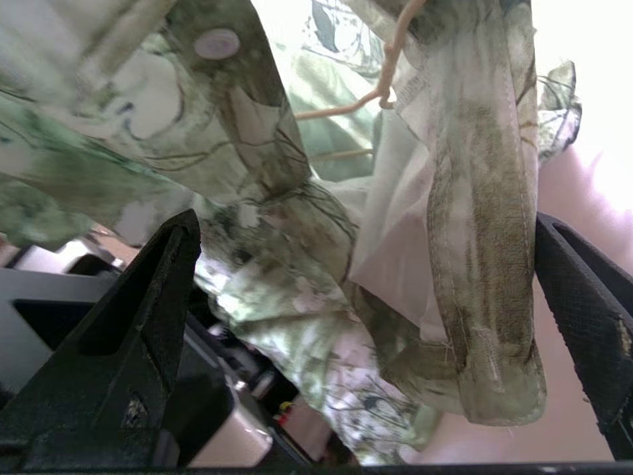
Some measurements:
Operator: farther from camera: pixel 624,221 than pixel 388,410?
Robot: Nope
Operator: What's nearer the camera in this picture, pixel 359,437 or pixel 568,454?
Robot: Out of pixel 359,437 and pixel 568,454, closest to the camera is pixel 568,454.
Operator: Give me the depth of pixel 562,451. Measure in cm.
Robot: Pixel 562,451 is at a depth of 34.5 cm.
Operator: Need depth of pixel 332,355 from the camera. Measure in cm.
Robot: The range from the camera to pixel 332,355 is 39.9 cm.
